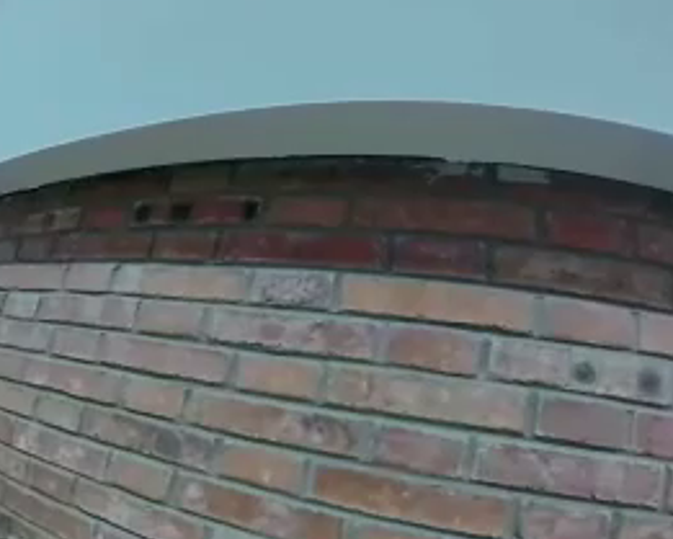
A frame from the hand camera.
From the lens, the point at (228, 148) is about 0.52m away.
From the viewpoint of this photo, the point at (171, 137) is 0.50m away.
The z-distance from the camera to the point at (504, 295) is 0.46m.
The point at (504, 295) lies at a distance from the point at (228, 148) of about 0.39m.
Seen from the camera, the point at (393, 259) lies at a depth of 0.50m.
The z-distance from the camera to the point at (522, 112) is 0.39m.
